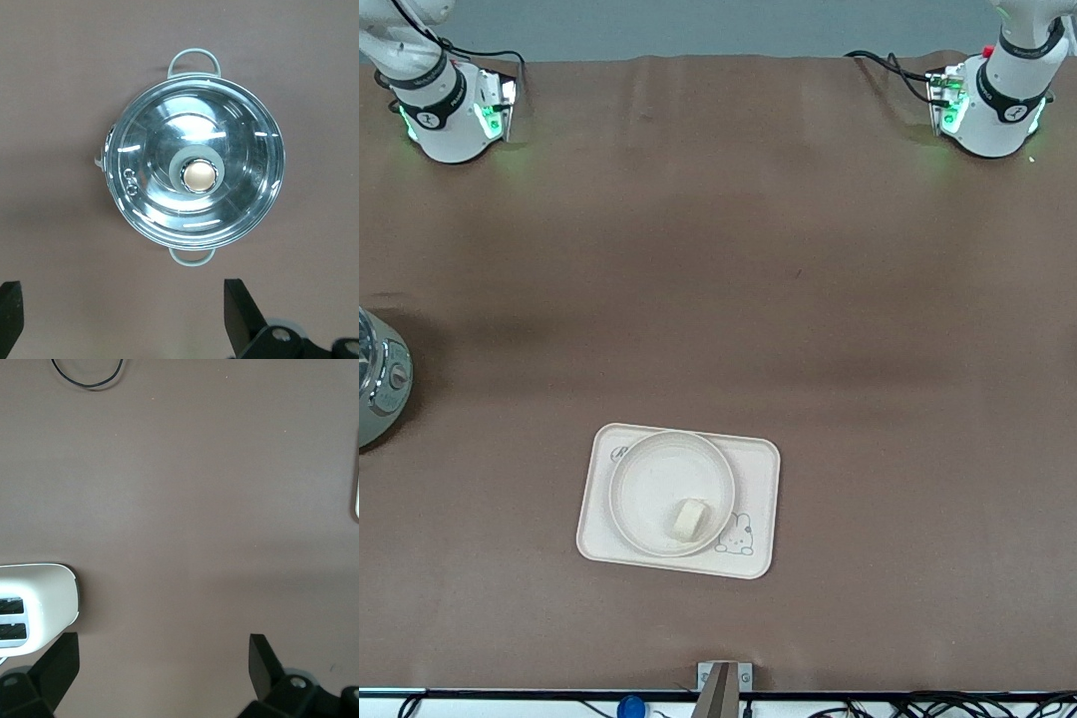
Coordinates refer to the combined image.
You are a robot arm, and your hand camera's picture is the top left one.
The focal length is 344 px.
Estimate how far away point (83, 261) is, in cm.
62.1
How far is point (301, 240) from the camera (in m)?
0.603
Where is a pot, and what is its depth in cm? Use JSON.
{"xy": [195, 170], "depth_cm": 40.9}
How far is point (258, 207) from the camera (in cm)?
47.6
